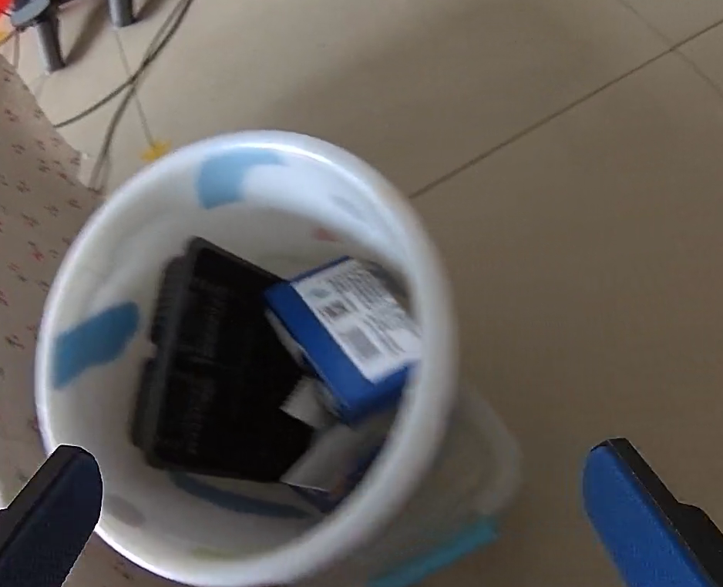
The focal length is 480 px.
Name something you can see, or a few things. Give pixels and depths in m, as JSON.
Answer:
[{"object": "black tray", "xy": [213, 363], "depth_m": 0.265}, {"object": "bin", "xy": [113, 249], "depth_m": 0.250}, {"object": "blue carton", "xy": [345, 326], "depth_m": 0.288}]

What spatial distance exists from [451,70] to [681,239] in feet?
0.981

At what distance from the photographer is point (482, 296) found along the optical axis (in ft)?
1.545

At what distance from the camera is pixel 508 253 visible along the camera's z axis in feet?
1.569

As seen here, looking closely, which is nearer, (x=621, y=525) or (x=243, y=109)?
(x=621, y=525)

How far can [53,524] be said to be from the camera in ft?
0.262

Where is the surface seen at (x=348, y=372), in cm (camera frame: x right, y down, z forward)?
(-0.6, 3.9, 27.1)

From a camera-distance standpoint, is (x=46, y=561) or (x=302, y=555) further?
(x=302, y=555)

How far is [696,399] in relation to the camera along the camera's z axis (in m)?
0.397

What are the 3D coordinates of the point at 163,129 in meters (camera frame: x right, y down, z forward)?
(-0.244, -0.201, 0.628)

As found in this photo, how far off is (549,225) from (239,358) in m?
0.321

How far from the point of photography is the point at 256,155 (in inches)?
9.15

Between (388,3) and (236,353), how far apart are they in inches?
20.68

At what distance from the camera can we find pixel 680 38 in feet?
1.680

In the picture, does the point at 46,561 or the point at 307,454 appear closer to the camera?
the point at 46,561

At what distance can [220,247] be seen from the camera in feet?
0.889

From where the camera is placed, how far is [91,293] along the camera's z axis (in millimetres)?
246

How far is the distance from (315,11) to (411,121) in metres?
0.231
